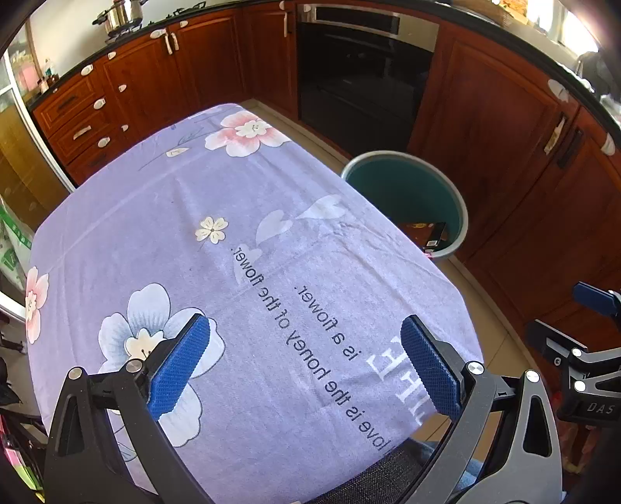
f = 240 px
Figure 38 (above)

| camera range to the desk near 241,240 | 10.0 inches |
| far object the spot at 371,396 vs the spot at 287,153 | the spot at 287,153 |
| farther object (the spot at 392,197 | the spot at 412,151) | the spot at 412,151 |
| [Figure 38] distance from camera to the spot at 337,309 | 8.4 inches |
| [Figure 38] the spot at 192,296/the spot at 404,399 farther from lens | the spot at 192,296 |
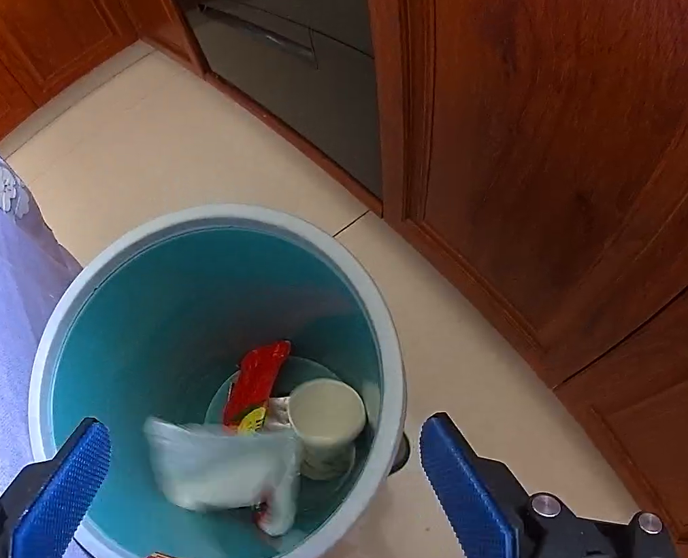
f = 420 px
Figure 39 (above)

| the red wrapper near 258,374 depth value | 15.6 inches |
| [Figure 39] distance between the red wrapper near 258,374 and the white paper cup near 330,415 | 3.4 inches |
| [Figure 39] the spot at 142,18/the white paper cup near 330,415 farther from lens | the spot at 142,18 |
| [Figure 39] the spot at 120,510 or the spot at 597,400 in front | the spot at 120,510 |
